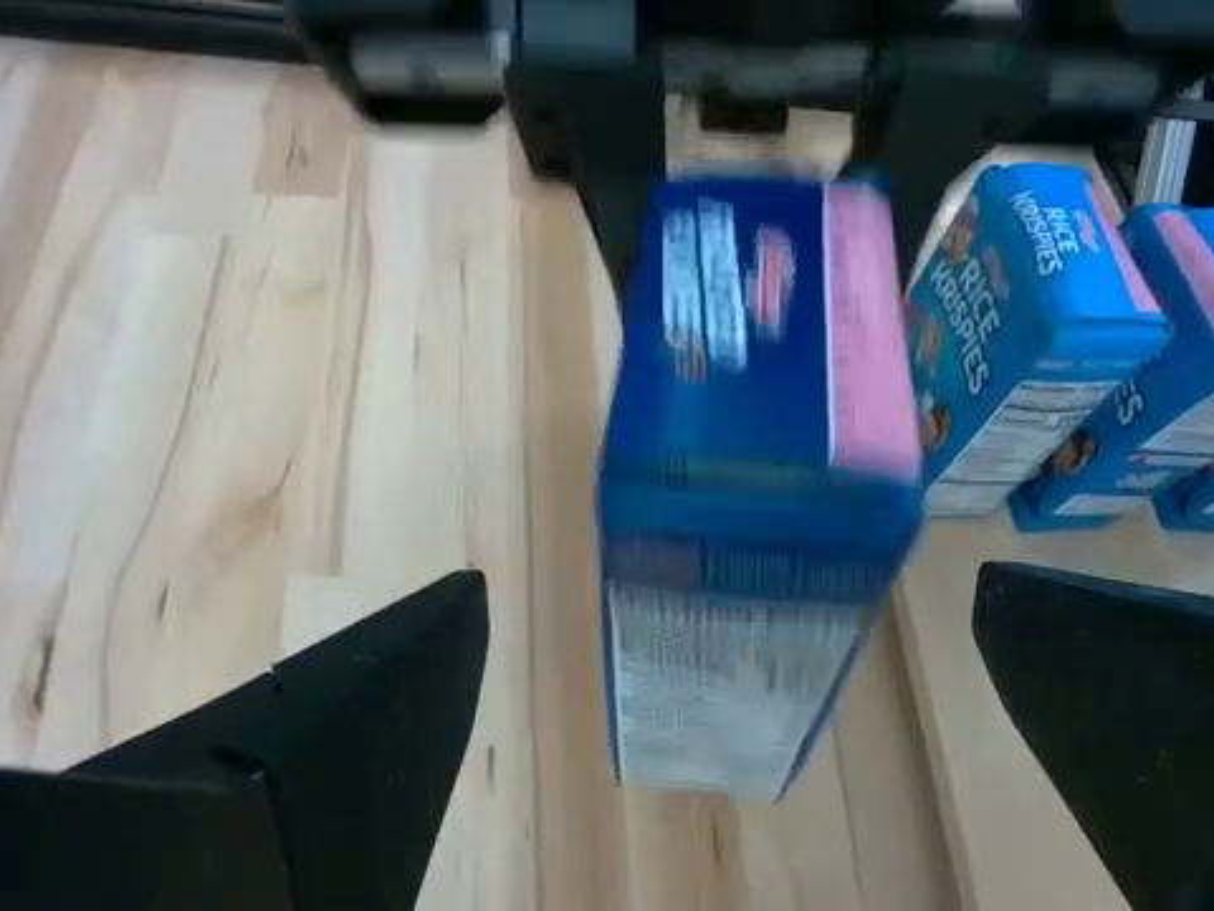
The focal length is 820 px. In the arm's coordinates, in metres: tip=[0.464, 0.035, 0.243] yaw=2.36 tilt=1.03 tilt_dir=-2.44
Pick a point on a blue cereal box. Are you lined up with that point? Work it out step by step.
Blue cereal box: at (762, 454)
Going straight down, the gripper lands at: (730, 605)
Gap right in the picture ≈ 0.001 m
Gap up in the picture ≈ 0.009 m
Picture right, in the arm's axes = (cos(yaw), sin(yaw)) = (cos(2.36), sin(2.36)) = (-0.710, 0.704)
Picture up, in the arm's axes = (-sin(yaw), cos(yaw)) = (-0.704, -0.710)
Move = gap right · picture right + gap up · picture up = 0.001 · (-0.710, 0.704) + 0.009 · (-0.704, -0.710) = (-0.007, -0.006) m
Target = tip + move = (0.464, 0.035) + (-0.007, -0.006) = (0.457, 0.029) m
Distance to move = √((-0.007)² + (-0.006)²) = 0.009 m
Lined up (within 0.02 m)? 0.009 < 0.02, so yes
